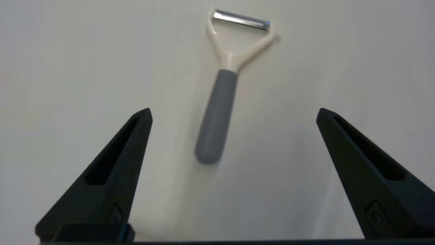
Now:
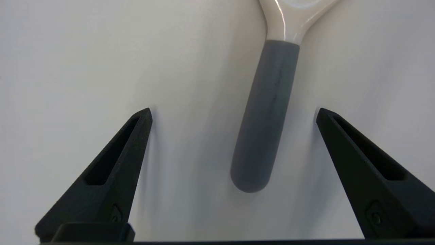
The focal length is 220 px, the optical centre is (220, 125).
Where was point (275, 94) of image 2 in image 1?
[222, 96]
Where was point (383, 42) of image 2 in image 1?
[289, 76]
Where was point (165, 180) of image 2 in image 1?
[152, 160]
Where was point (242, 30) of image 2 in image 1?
[208, 66]
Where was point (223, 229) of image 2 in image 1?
[190, 206]
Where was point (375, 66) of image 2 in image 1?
[287, 90]
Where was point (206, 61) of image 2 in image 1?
[187, 82]
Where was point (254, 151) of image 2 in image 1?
[210, 131]
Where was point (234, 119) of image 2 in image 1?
[202, 118]
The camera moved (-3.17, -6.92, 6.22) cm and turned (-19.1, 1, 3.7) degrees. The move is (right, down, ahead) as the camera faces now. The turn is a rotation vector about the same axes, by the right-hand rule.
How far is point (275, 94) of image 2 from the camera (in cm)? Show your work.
Same point in image 1: (222, 96)
Lens distortion: small
Corrected for the turn = (222, 96) rotated by (19.1, -1, -3.7) degrees = (213, 15)
Shift in y = 15 - 94 = -79 px
Pixels from centre = 15 - 125 = -110 px
Depth = (focal length · move down - pixels from centre · move ahead) / shift = (220 · (-6.92) - (-110) · 6.22) / (-79) = (-1522.4 - (-684.2)) / (-79) = -838.2 / (-79) = 10.6 cm
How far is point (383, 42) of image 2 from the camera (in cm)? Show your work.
Same point in image 1: (289, 76)
Lens distortion: small
Corrected for the turn = (289, 76) rotated by (19.1, -1, -3.7) degrees = (288, -15)
Shift in x = 288 - 383 = -95 px
Pixels from centre = 288 - 220 = 68 px
Depth = (focal length · move right - pixels from centre · move ahead) / shift = (220 · (-3.17) - 68 · 6.22) / (-95) = (-697.4 - 422.96) / (-95) = -1120.36 / (-95) = 11.8 cm
